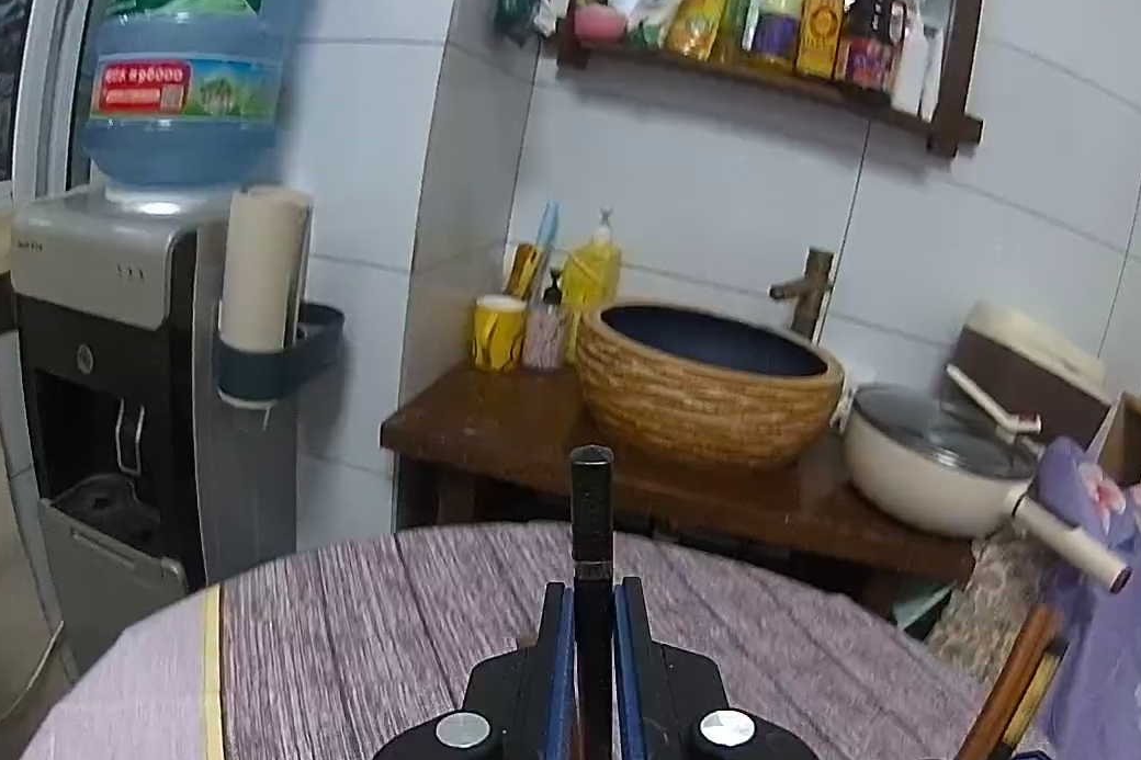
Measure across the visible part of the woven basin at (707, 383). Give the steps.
Real size ≈ 34.9 cm
Edge pixels: (575, 356), (830, 423)
Apparent size = √((830 - 575)² + (423 - 356)²) = 264 px
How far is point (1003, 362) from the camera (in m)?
0.888
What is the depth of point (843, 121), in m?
1.015
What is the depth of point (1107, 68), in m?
0.859
